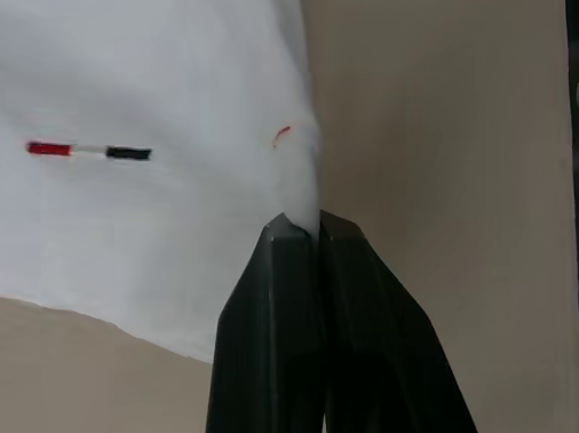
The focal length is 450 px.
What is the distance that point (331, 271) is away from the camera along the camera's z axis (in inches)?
2.81

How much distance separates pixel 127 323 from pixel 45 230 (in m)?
0.044

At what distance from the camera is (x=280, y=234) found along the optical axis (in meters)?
0.079

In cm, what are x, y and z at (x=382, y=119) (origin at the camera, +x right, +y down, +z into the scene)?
(2.7, -2.9, 13.4)

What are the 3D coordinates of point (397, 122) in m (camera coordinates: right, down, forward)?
(0.032, -0.028, 0.134)

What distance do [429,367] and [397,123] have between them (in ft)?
0.285

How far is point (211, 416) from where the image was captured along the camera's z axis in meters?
0.057

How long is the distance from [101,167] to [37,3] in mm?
62

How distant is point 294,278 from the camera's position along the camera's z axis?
69 mm

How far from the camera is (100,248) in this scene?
0.475 feet

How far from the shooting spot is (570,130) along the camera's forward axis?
5.09 inches

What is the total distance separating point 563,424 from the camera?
0.412 feet

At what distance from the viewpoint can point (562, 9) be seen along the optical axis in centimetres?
13.1

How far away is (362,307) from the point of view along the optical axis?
0.066 meters

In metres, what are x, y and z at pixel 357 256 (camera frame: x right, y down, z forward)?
(0.011, 0.006, 0.073)

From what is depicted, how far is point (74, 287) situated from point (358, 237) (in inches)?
4.36
